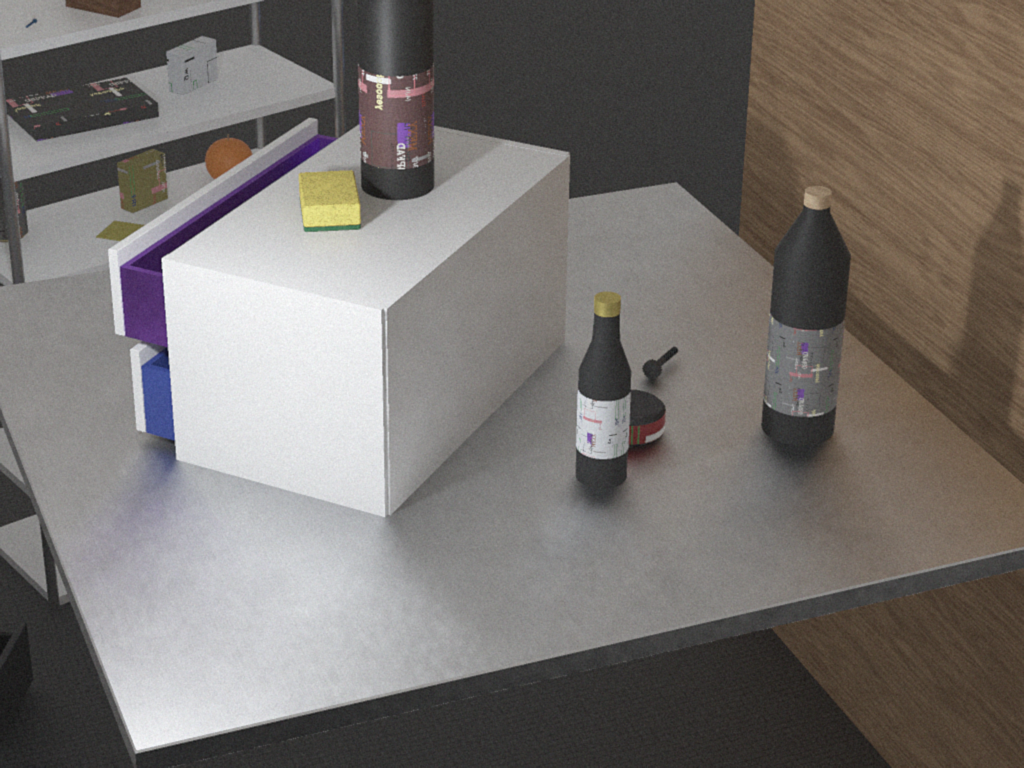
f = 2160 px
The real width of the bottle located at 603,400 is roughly 6cm.
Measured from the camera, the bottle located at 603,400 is 243cm away.
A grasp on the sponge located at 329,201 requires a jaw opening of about 7cm.
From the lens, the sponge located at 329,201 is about 247cm away.
